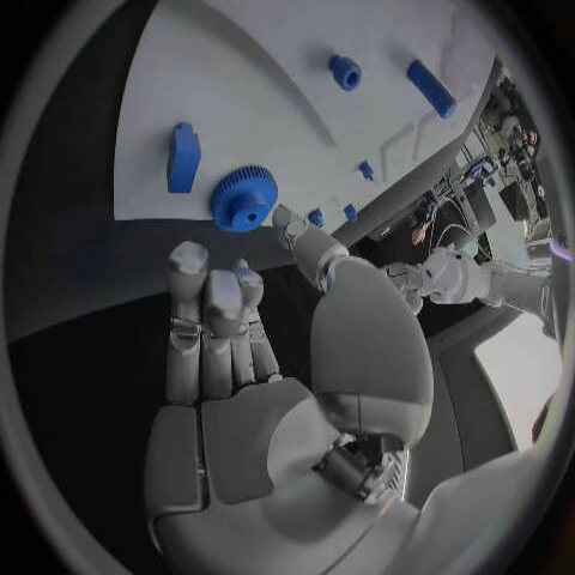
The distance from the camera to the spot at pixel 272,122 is 8.4cm.
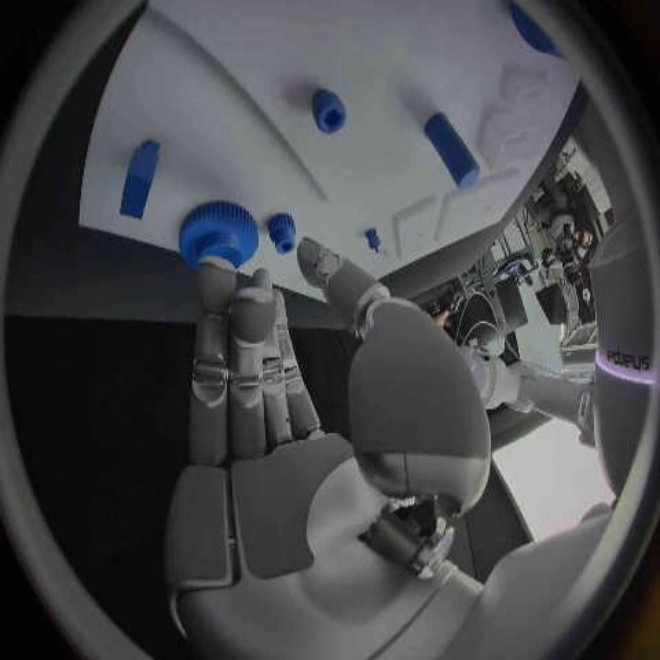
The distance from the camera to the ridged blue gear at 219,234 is 10.7cm.
